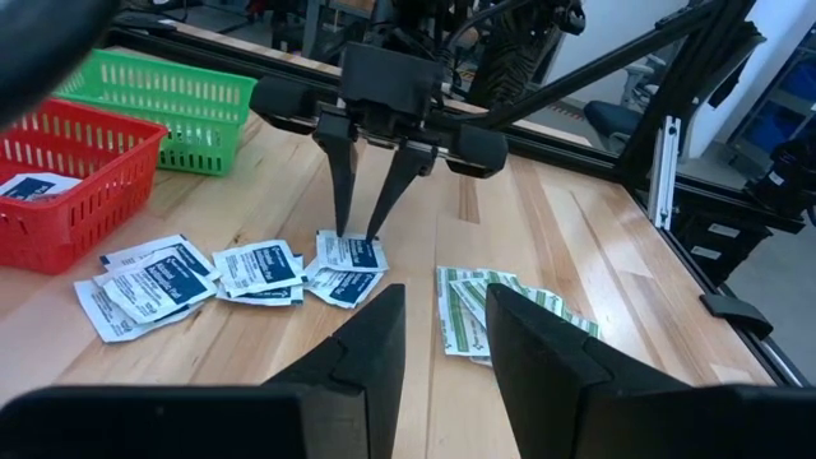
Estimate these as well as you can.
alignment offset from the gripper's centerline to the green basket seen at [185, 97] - 22.7 centimetres left and 4.4 centimetres up.
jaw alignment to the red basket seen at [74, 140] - 24.7 centimetres left and 1.9 centimetres up.
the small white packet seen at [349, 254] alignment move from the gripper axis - 5.6 centimetres left and 6.4 centimetres down.
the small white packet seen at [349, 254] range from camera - 30.9 centimetres.
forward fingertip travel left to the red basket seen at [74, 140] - 19.5 centimetres.
